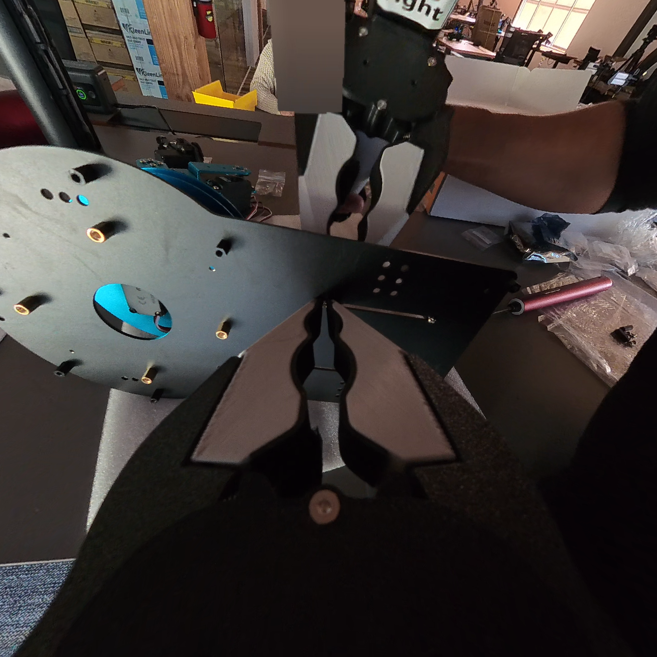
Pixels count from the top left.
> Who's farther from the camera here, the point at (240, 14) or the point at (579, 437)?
the point at (240, 14)
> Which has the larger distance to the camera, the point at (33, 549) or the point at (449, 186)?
the point at (449, 186)
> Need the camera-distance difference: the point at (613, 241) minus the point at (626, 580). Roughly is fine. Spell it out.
twenty-seven centimetres
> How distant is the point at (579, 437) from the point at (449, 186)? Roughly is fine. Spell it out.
thirty-three centimetres
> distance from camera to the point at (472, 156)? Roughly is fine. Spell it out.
twenty-seven centimetres
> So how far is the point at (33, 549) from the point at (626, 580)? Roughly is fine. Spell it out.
thirty-three centimetres
